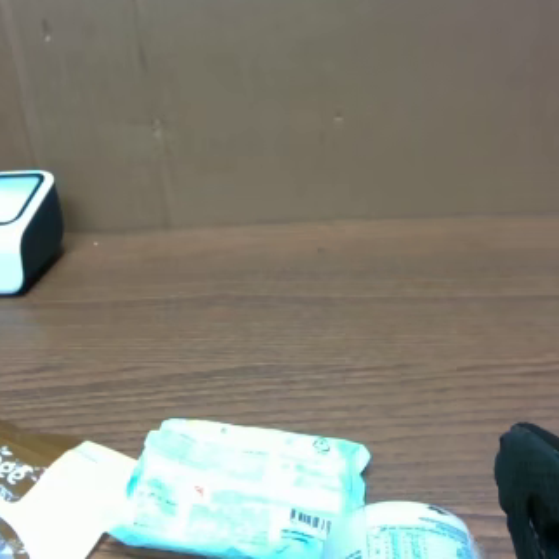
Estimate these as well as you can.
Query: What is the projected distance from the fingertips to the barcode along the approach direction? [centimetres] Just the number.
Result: 11.7
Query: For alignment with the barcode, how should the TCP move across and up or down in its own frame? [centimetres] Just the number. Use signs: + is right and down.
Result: [+3.2, +15.7]
